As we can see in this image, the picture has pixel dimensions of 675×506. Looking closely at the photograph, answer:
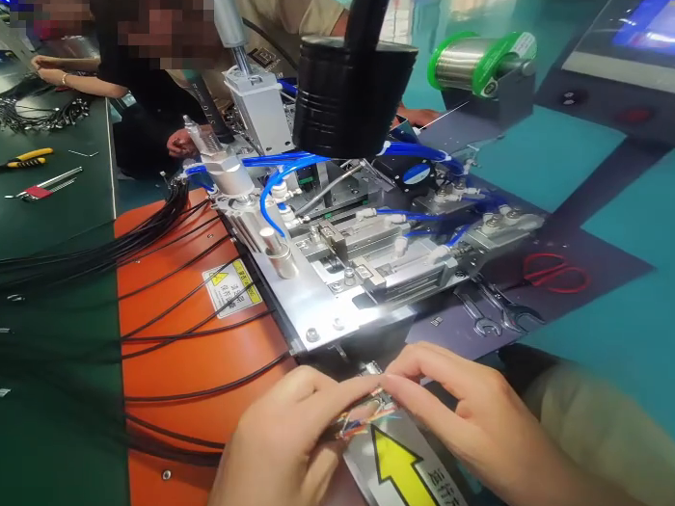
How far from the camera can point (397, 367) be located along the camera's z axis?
8.58 inches

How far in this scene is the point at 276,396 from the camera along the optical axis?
0.644 feet

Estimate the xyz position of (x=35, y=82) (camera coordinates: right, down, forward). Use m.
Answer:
(-1.325, -0.985, 1.081)

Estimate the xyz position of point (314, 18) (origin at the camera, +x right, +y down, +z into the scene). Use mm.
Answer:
(-43, -624, 530)

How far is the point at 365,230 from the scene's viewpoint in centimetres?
35.8

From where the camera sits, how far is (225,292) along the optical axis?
342 millimetres

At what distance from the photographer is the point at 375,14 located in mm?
87

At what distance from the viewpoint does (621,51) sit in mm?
256

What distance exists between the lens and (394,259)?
1.050ft

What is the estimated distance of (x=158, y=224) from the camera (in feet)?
1.350

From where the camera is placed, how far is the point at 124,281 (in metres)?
0.365

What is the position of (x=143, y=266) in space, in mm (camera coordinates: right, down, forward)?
(-250, 23, 378)
